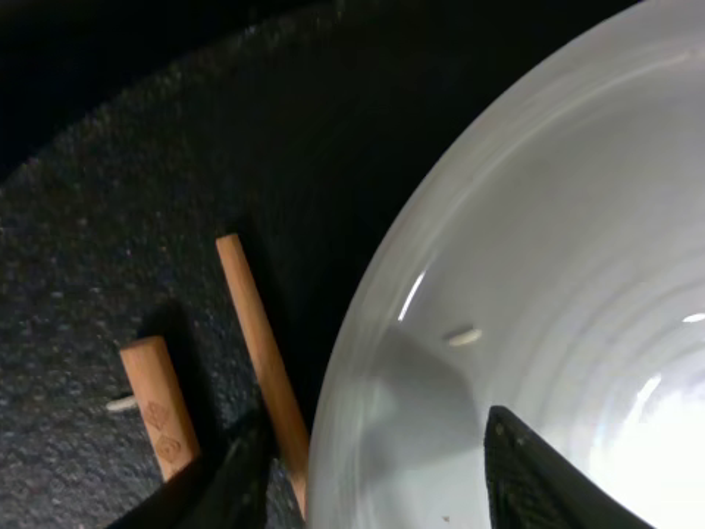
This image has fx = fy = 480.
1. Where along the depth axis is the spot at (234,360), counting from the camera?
Roughly 9.6 centimetres.
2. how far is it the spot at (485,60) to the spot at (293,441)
Roughly 8.4 centimetres.
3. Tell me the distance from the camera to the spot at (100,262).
Roughly 9.1 centimetres.
